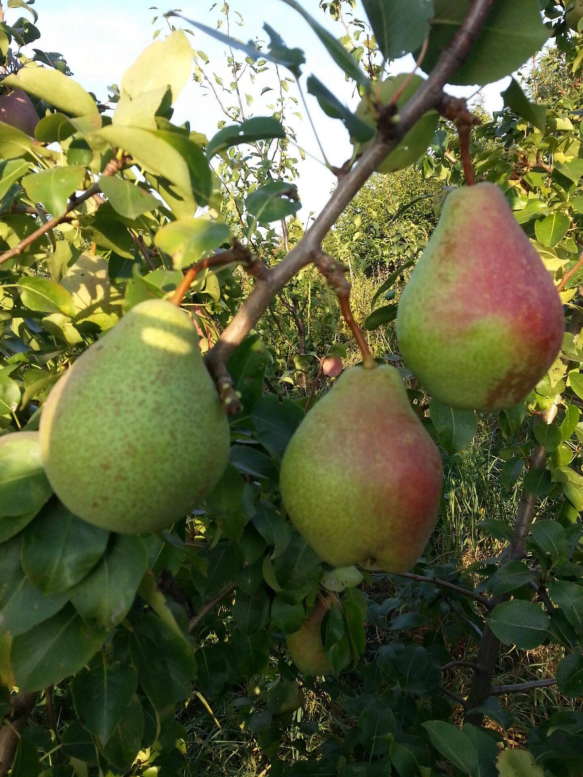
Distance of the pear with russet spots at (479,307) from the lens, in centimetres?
approximately 34.8 centimetres

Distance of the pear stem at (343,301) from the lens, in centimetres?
approximately 35.3 centimetres

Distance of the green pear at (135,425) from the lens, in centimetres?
approximately 31.7 centimetres

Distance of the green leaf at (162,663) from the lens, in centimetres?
approximately 38.2 centimetres

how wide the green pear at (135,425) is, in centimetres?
approximately 7.0 centimetres

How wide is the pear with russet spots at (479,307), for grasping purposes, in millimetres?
approximately 67 millimetres

